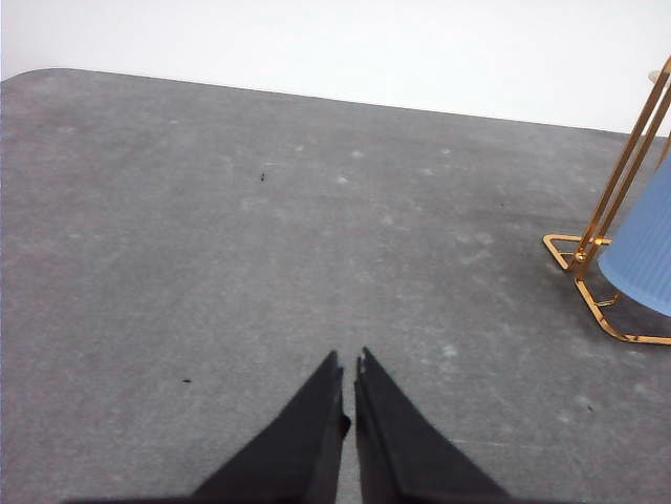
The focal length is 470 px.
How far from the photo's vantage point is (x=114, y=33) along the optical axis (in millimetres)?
652

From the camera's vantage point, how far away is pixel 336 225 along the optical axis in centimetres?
40.1

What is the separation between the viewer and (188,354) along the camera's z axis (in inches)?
10.40

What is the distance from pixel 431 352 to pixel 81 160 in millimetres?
365

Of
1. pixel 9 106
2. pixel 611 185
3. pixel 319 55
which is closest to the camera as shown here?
pixel 611 185

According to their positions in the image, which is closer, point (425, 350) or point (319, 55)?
point (425, 350)

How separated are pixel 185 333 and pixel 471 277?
20.6 centimetres

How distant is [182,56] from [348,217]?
42.1 cm

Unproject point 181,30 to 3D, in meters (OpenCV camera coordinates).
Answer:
(-0.227, -0.299, 0.650)

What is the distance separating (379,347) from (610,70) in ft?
1.998

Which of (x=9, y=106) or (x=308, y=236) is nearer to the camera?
(x=308, y=236)

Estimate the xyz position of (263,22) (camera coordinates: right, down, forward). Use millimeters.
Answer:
(-115, -307, 643)

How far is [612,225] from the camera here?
0.457 m

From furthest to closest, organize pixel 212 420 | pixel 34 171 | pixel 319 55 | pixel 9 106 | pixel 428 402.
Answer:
pixel 319 55 > pixel 9 106 > pixel 34 171 > pixel 428 402 > pixel 212 420

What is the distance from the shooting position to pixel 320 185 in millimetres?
460

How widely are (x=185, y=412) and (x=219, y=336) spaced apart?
2.09 inches

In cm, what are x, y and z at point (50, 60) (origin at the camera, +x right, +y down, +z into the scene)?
(-41.9, -26.8, 67.1)

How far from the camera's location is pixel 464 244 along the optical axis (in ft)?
1.309

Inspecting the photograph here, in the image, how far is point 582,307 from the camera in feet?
1.132

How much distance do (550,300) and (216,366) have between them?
237 millimetres

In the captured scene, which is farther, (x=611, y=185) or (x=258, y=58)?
(x=258, y=58)

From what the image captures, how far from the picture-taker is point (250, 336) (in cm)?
28.1

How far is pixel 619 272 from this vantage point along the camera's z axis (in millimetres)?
296
